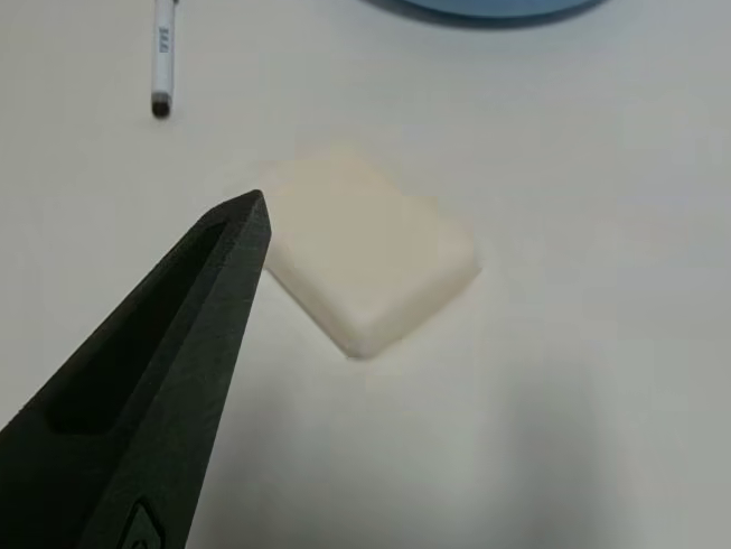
Operator: How far off is the cream rectangular block at x=367, y=250 from whoever took this picture in centimeters? Tell me briefly.
Robot: 26.5cm, roughly.
Operator: Is it the point at x=298, y=131 or the point at x=375, y=252 that's farther from the camera? Tell me briefly.
Robot: It's the point at x=298, y=131.
Operator: The cream rectangular block at x=367, y=250 from the point at x=302, y=338, distance in centimeters? Tell me briefly.
Robot: About 4.2cm, straight-line.
Operator: Could you estimate how far the point at x=684, y=25 is from the camera in centimeters? Tell me briefly.
Robot: Roughly 38.4cm.
Operator: what is distance of the point at x=636, y=1 to the camera
I need it in centimeters. Tell me briefly.
Robot: Roughly 39.9cm from the viewpoint.
Operator: What's the camera depth reading for the point at x=302, y=338 in centimeters? Tell me briefly.
Robot: Close to 27.6cm.
Operator: The point at x=505, y=374 — depth in centimeters? Tell me briefly.
Robot: That's 26.1cm.
Operator: How far is the point at x=200, y=528 from where the picture was taken in centimeters? Tell me briefly.
Robot: It's 23.7cm away.
